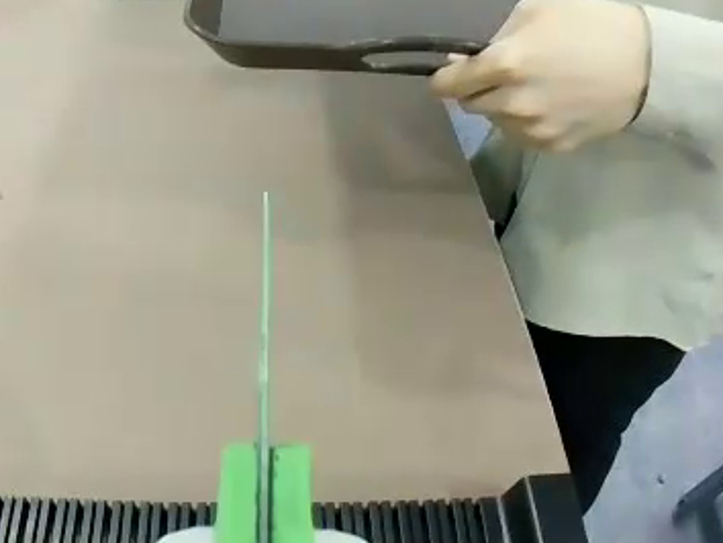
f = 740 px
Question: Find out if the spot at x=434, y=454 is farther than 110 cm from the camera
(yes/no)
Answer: No

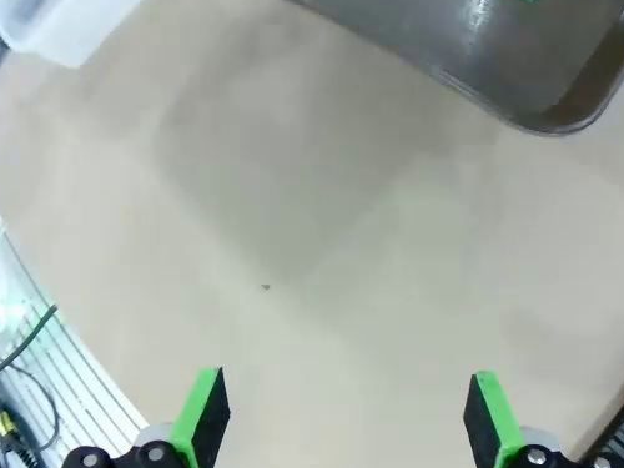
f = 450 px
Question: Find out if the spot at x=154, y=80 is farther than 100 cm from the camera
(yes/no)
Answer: No

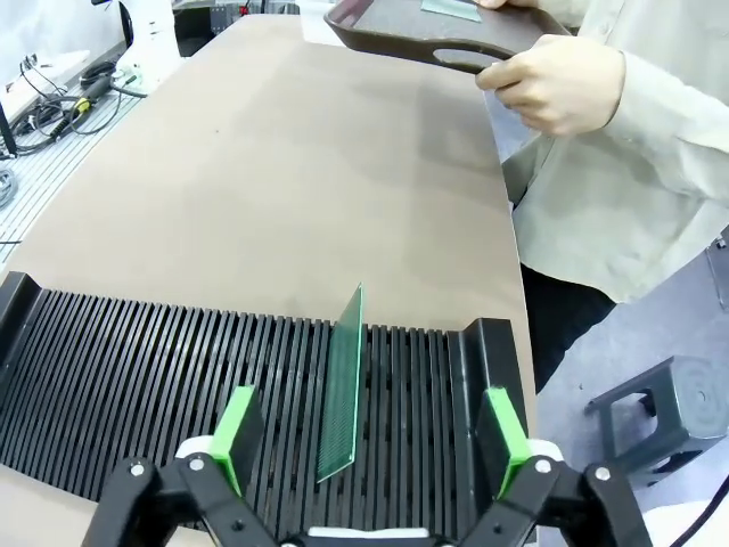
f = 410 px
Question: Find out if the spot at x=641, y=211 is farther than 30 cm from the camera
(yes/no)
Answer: Yes

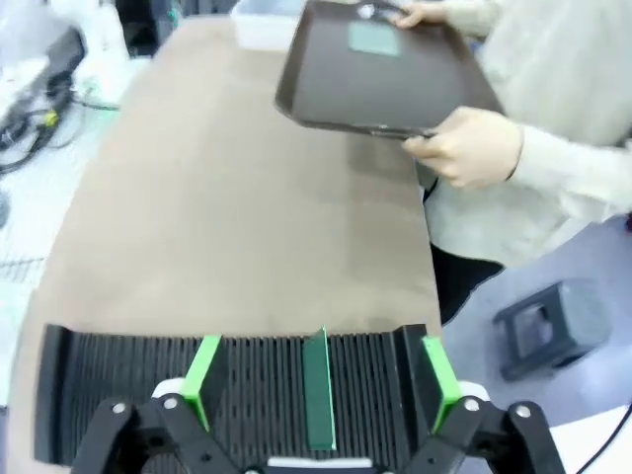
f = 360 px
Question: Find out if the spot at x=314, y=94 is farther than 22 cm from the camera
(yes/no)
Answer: Yes

